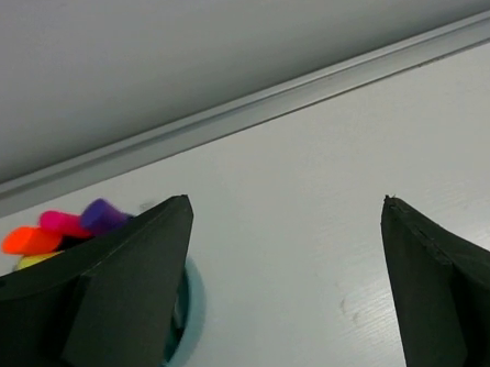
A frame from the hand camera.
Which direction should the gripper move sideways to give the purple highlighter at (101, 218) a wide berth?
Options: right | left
right
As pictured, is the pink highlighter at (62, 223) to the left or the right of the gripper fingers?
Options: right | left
left
